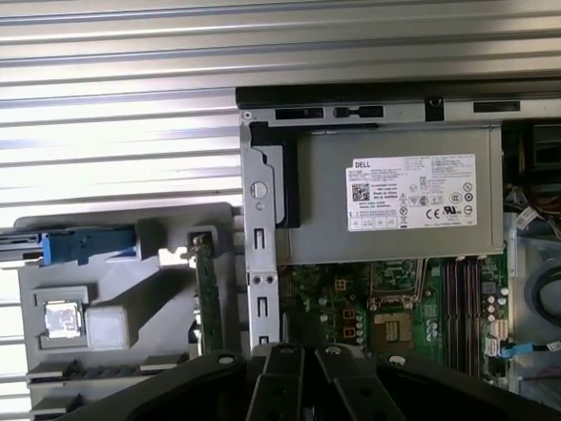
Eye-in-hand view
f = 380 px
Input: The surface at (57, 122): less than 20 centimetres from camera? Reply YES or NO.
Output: NO
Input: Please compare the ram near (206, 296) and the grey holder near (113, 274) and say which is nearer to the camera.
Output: The ram
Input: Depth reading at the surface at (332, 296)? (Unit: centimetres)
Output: 36.7 centimetres
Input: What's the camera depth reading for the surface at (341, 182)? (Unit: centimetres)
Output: 22.3 centimetres
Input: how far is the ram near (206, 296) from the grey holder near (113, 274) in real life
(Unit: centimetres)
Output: 11.8 centimetres
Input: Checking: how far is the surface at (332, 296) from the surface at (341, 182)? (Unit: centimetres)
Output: 17.6 centimetres
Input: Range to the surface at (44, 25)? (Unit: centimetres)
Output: 36.9 centimetres
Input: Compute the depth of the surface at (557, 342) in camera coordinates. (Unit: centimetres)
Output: 38.0 centimetres
